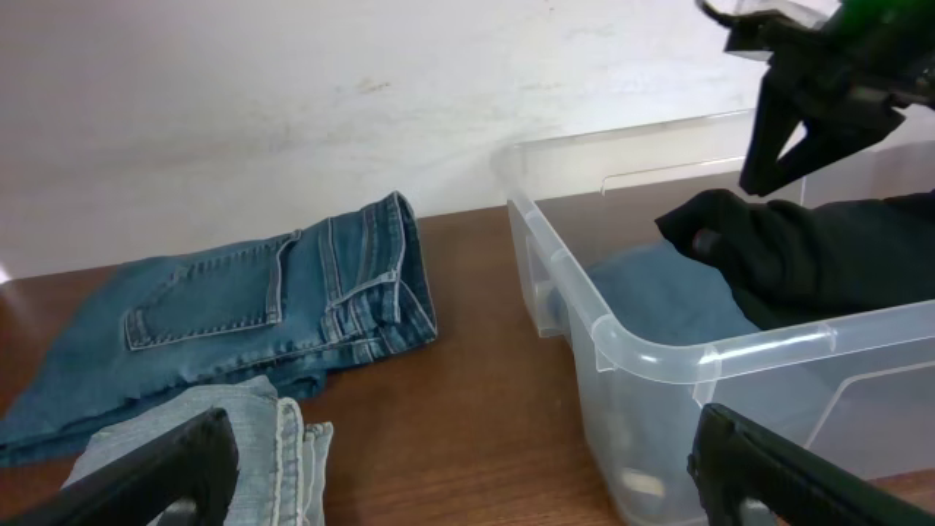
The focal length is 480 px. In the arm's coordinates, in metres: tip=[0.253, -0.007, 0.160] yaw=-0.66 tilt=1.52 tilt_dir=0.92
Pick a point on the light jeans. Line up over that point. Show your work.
Light jeans: at (279, 440)
Going straight down, the gripper lands: below the image
Offset right in the image ~ -0.113 m
Offset up in the image ~ 0.105 m
Image right, in the arm's axes = (cos(yaw), sin(yaw)) = (cos(-0.66), sin(-0.66)) = (0.790, -0.613)
Image up, in the arm's axes = (-sin(yaw), cos(yaw)) = (0.613, 0.790)
Move = offset right * image right + offset up * image up = -0.113 * (0.790, -0.613) + 0.105 * (0.613, 0.790) = (-0.025, 0.152) m
Goal = tip + move = (0.253, -0.007) + (-0.025, 0.152) = (0.228, 0.145) m
Distance to move = sqrt((-0.025)**2 + 0.152**2) = 0.154 m
Already lined up (within 0.02 m)? 0.154 >= 0.02, so no
